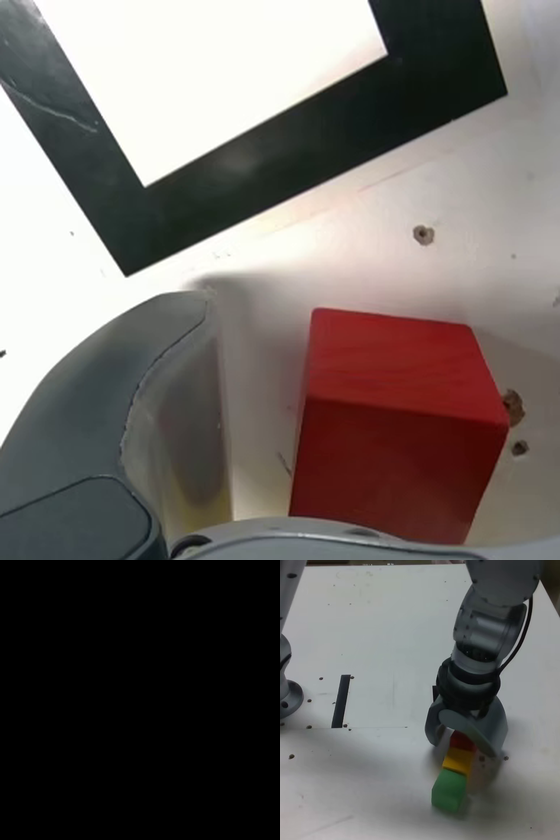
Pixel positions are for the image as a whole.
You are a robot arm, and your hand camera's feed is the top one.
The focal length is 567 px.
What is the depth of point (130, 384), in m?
0.090
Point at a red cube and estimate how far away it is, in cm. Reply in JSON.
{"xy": [394, 426], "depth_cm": 11.0}
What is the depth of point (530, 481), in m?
0.161
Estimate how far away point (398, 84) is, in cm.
11.6
